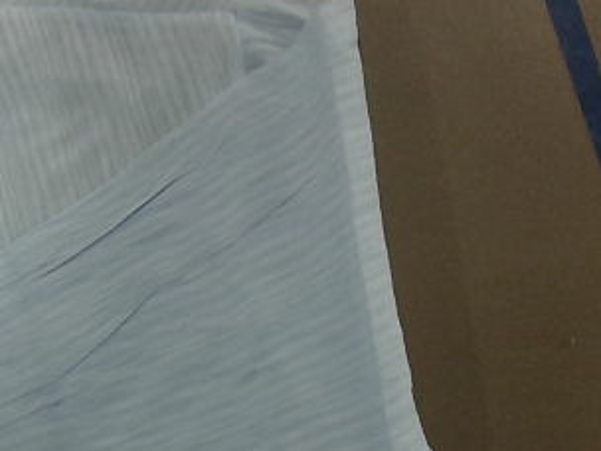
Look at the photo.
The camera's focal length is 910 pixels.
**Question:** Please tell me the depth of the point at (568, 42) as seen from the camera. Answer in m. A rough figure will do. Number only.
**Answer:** 0.34

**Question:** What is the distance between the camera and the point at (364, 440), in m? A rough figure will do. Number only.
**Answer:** 0.32

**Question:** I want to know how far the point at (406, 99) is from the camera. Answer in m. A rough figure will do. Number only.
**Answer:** 0.35

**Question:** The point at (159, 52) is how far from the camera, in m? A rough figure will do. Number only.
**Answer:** 0.37

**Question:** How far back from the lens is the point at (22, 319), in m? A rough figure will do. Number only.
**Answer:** 0.37

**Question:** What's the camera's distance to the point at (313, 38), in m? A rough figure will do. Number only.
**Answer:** 0.34

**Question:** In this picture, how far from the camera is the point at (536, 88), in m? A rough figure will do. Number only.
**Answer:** 0.34

